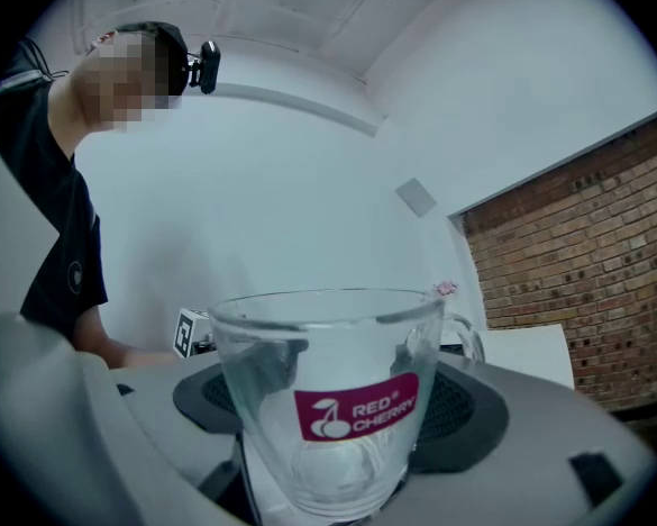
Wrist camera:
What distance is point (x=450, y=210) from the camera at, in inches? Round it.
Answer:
30 inches.
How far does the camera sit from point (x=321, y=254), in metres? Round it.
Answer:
0.56 metres.
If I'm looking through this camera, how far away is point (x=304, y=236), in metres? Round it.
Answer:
0.55 metres.
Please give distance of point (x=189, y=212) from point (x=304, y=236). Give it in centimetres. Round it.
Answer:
36 centimetres.
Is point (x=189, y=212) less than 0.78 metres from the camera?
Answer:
Yes.
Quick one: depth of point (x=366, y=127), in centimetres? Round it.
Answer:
87 centimetres.
